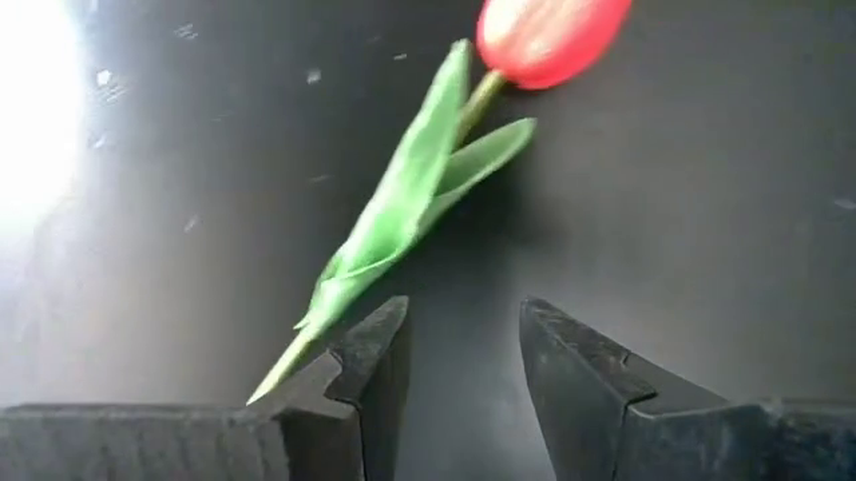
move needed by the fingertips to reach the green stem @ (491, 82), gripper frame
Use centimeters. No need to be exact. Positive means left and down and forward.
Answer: [-1, -6, 4]
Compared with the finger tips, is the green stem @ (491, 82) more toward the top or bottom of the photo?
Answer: top
